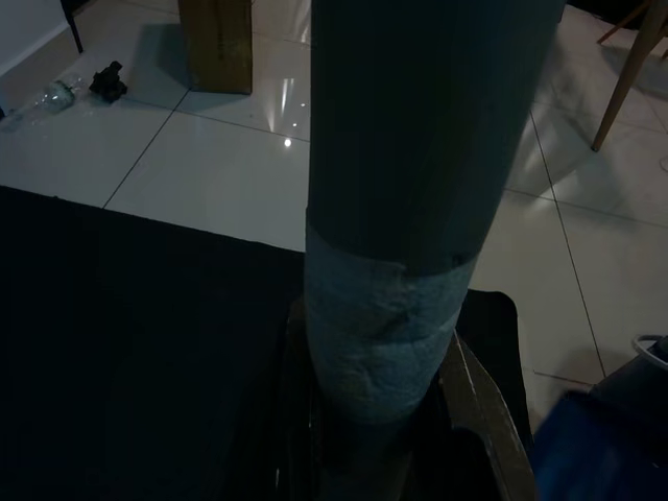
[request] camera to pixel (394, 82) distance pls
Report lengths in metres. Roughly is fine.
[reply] It's 0.05 m away.
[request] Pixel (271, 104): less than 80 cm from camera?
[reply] Nope
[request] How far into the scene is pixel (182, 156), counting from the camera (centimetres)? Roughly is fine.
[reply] Close to 94 cm.
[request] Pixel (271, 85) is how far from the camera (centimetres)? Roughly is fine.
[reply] Approximately 114 cm.
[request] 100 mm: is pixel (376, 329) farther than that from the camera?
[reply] Nope
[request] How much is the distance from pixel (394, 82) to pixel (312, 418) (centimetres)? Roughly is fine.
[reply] Close to 5 cm.
